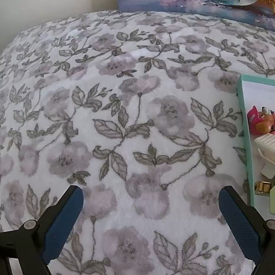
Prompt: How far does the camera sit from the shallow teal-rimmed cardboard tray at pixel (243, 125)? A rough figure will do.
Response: 219 millimetres

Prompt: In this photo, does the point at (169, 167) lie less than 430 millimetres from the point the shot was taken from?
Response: yes

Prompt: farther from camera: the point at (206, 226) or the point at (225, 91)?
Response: the point at (225, 91)

